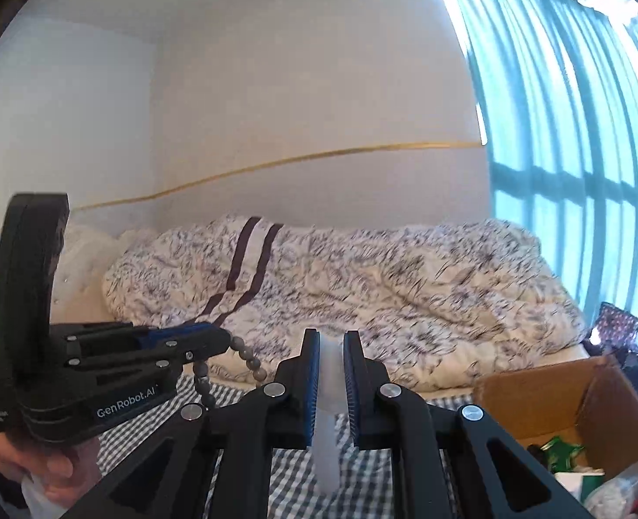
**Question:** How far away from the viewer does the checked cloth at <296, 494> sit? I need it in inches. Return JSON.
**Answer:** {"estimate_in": 11.0}

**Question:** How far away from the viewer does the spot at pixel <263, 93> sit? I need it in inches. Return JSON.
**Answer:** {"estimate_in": 49.2}

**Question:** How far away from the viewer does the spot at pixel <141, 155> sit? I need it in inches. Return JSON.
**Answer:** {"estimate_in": 59.9}

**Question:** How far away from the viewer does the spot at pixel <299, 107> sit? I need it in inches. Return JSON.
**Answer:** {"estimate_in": 47.7}

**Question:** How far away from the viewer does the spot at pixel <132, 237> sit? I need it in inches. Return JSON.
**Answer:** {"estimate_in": 55.6}

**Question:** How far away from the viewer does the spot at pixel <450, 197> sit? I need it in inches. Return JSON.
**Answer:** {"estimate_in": 43.2}

